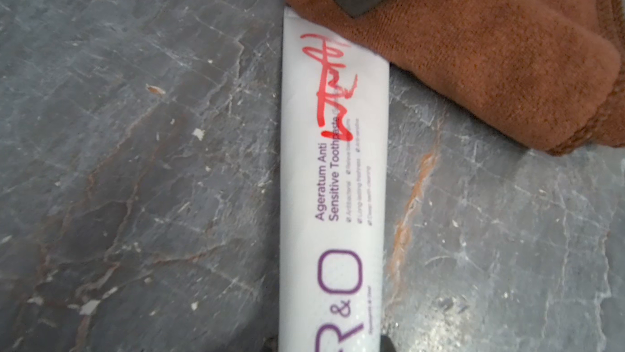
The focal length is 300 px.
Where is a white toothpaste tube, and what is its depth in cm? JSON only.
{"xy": [335, 75], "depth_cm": 11.7}
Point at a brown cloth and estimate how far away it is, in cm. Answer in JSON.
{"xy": [507, 26], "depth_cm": 11.2}
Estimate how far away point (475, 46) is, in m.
0.116
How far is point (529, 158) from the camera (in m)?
0.134
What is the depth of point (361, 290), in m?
0.085
